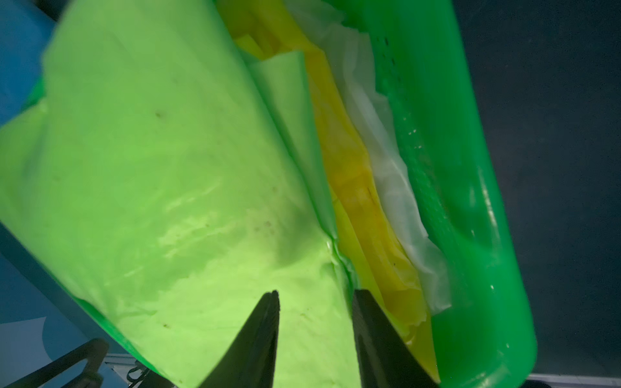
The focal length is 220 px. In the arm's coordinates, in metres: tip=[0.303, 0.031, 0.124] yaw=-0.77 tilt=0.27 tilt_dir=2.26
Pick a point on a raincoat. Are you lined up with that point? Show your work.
Raincoat: pixel (151, 168)
Going straight down, the gripper lands at: (326, 291)
Gap right in the picture ≈ -0.074 m
Gap up in the picture ≈ 0.055 m
Picture right, in the arm's axes = (cos(yaw), sin(yaw)) = (cos(-0.77), sin(-0.77)) = (0.718, -0.696)
Picture up, in the arm's axes = (-sin(yaw), cos(yaw)) = (0.696, 0.718)
Move = gap right × picture right + gap up × picture up = -0.074 × (0.718, -0.696) + 0.055 × (0.696, 0.718) = (-0.015, 0.091) m
New position = tip + move = (0.303, 0.031) + (-0.015, 0.091) = (0.288, 0.122) m
Distance to move = √((-0.015)² + 0.091²) = 0.092 m
Lined up (within 0.02 m)? 0.092 ≥ 0.02, so no
